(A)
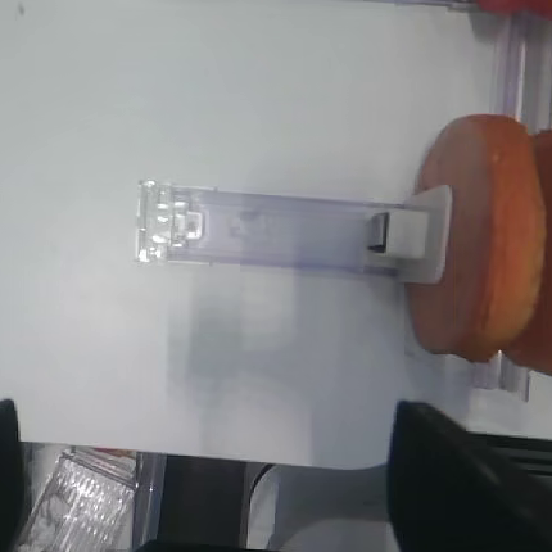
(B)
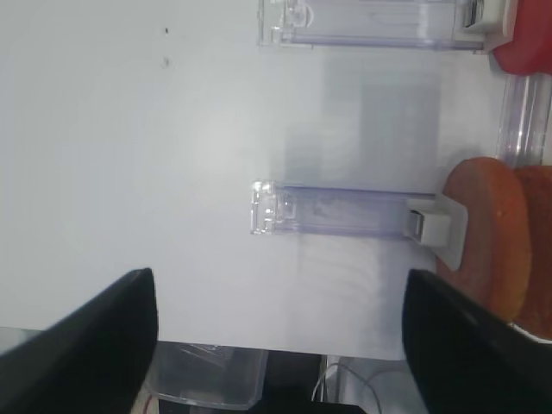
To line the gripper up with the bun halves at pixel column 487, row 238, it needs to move ten centimetres to the right.
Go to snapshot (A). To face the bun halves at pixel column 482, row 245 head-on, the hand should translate nine centimetres to the right and zero centimetres up.
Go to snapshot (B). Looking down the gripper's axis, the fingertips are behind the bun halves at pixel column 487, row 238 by eight centimetres.
